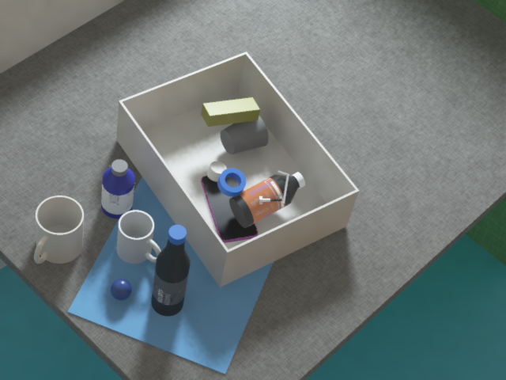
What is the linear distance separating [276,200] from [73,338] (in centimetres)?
91.3

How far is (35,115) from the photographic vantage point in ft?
7.697

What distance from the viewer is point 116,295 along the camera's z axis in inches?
82.12

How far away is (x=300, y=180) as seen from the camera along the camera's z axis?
224.0cm

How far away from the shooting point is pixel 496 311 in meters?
3.089

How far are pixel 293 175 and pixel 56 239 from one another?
0.482m

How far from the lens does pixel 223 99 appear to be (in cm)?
243.3

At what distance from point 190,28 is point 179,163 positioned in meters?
0.386

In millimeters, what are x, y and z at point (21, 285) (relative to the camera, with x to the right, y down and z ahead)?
(-594, 245, 2938)

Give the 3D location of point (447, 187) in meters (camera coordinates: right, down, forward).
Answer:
(0.404, -0.006, 2.380)

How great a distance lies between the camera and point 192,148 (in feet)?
7.686

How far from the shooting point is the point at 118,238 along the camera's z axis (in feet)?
7.004

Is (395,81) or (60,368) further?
(60,368)

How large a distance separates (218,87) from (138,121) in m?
0.191

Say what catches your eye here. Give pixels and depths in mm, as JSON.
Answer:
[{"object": "mug", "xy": [58, 222], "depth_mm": 2180}]

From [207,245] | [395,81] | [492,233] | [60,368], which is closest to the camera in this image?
[207,245]

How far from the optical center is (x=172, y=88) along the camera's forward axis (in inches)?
90.65

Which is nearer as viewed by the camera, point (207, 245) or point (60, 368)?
point (207, 245)
